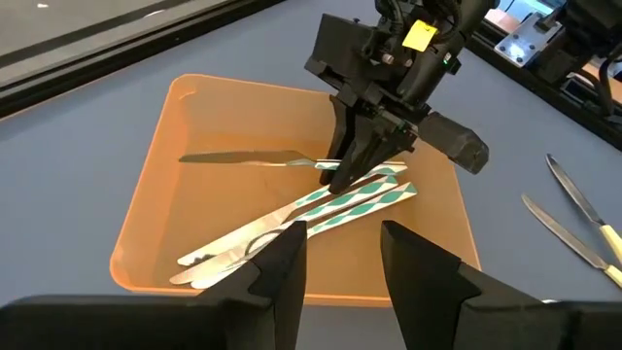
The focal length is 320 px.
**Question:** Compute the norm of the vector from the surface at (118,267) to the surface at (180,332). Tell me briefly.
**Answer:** Between the surface at (118,267) and the surface at (180,332), the distance is 19.4 cm.

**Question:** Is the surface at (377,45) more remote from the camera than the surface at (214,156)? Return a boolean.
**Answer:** false

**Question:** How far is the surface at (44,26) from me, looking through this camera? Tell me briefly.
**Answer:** The surface at (44,26) has a depth from the camera of 143.0 cm.

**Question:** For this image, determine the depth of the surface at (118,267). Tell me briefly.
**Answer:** From where the picture was taken, the surface at (118,267) is about 19.4 cm away.

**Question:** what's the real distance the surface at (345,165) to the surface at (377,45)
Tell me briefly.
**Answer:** The straight-line distance between the surface at (345,165) and the surface at (377,45) is 10.3 cm.

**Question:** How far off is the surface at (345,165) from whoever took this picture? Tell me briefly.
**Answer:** The surface at (345,165) has a depth from the camera of 27.6 cm.

